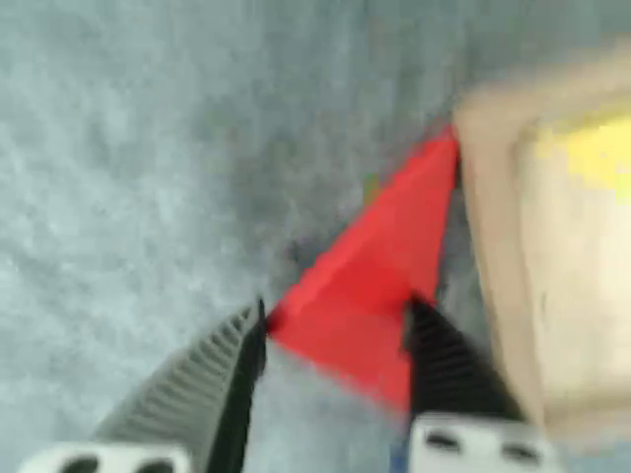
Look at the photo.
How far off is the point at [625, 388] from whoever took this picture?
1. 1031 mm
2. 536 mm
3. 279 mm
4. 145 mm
4.
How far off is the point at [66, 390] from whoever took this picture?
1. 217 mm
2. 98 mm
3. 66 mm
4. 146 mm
4.
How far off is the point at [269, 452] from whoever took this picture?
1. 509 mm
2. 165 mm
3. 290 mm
2.
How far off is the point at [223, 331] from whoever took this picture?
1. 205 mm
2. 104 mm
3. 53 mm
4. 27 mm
2.
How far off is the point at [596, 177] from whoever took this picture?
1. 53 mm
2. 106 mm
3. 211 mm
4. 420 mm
2.
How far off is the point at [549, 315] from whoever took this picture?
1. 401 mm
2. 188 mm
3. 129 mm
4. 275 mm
3.
